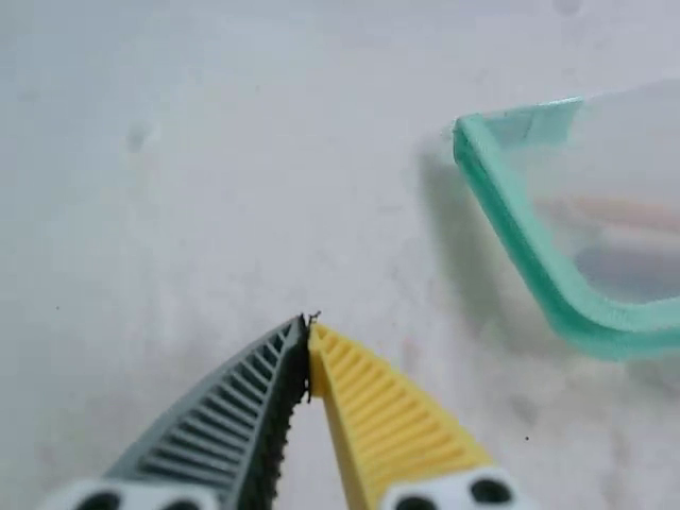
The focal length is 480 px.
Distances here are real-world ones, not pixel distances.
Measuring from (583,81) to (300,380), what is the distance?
0.248 m

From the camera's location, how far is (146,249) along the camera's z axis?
0.235 metres

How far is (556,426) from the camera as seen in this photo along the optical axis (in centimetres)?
17.1

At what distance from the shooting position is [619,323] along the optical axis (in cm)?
14.6

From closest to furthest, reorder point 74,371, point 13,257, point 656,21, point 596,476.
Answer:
1. point 596,476
2. point 74,371
3. point 13,257
4. point 656,21

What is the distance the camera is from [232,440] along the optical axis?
87mm

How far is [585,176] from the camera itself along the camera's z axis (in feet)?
0.764

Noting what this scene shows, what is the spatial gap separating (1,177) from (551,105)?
0.983ft

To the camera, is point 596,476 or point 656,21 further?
point 656,21

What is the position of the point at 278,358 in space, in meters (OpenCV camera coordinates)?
(-0.014, 0.024, 0.113)

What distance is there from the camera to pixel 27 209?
10.15 inches

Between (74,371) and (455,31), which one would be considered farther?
(455,31)

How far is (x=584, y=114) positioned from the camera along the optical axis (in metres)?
0.257

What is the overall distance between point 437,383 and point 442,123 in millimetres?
146

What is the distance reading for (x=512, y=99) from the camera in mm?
269

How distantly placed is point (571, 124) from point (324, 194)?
0.443ft

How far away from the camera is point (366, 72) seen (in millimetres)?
294

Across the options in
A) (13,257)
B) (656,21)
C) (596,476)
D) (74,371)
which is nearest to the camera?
(596,476)

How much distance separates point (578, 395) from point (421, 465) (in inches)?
4.69

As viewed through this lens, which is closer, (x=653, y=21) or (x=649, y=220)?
(x=649, y=220)

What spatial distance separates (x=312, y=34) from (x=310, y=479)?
0.274 metres

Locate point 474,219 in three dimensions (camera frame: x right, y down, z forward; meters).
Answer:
(0.063, -0.018, 0.226)

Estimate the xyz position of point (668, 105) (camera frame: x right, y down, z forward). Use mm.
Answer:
(175, -81, 255)
